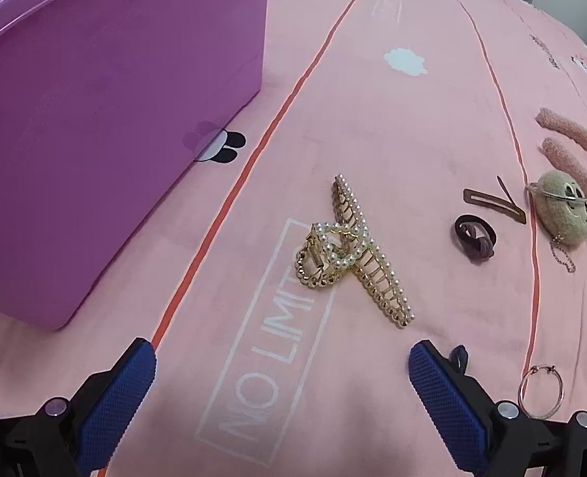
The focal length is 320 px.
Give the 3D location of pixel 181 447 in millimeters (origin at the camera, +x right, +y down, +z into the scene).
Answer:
(-62, 116, 141)

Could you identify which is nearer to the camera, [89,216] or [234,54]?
[89,216]

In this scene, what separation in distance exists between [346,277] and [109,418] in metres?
0.160

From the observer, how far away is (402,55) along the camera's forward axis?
1.178 feet

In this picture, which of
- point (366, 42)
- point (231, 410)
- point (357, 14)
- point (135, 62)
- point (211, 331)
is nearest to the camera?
point (135, 62)

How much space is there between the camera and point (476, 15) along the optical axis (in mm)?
529

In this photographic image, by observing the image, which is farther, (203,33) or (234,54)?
(234,54)

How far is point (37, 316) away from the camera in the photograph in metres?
0.143

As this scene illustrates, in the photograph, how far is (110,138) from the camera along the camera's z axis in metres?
0.145

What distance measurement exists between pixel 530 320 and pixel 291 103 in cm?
28.2

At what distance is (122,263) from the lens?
0.198m

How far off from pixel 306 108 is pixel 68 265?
0.239 meters

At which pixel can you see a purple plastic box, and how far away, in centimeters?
(65, 124), 11.1 centimeters

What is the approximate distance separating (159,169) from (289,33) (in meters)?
0.305

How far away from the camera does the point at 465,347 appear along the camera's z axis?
178 mm

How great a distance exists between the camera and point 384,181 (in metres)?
0.241

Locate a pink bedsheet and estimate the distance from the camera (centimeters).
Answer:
(386, 124), 27.7 centimeters

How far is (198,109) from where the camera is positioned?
0.697 ft

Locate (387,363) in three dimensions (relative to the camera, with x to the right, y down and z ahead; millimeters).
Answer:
(57, 74, 173)
